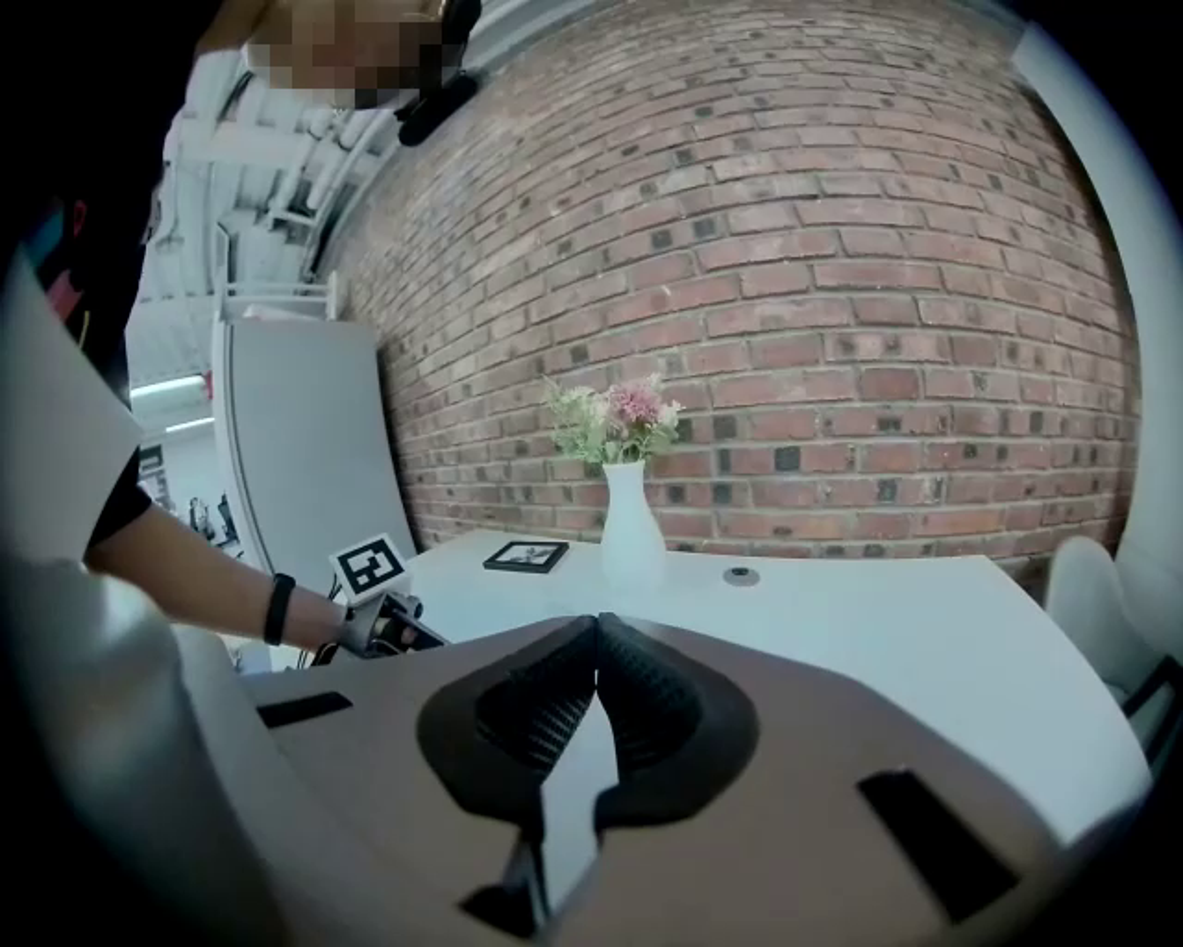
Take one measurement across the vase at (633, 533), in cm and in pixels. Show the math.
True size ≈ 18.3 cm
Endpoints: (633, 463), (633, 589)
Size in pixels = 589 - 463 = 126 px
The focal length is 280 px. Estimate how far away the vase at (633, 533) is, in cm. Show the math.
Distance = focal length · true size / size in pixels = 280 · 18.3 / 126 = 40.7 cm
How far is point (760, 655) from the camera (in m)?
0.07
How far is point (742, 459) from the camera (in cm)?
45.9
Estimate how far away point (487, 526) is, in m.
0.83
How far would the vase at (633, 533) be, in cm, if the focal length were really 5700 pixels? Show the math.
Distance = focal length · true size / size in pixels = 5700 · 18.3 / 126 = 827.9 cm
